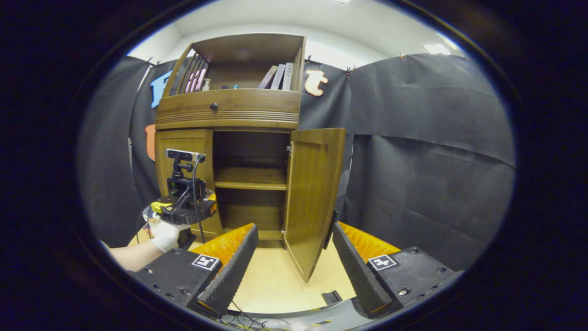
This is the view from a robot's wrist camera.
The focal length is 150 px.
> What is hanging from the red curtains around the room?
The curtains are black, not red.
> I want to know how far the wooden shoe cabinet @ (229,113) is from the drawer knob @ (213,105). Answer in centimeters. Leave out the unit.
6.5
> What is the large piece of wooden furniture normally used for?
It is used for storing and displaying things, such as books.
> What's the depth of point (234,190) in this frame? Answer in centimeters. Leave out the unit.
83.2
> Work out how far point (203,224) is from point (350,145). Answer in centimeters. Leave out the unit.
119.3
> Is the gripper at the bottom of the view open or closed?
It is open.
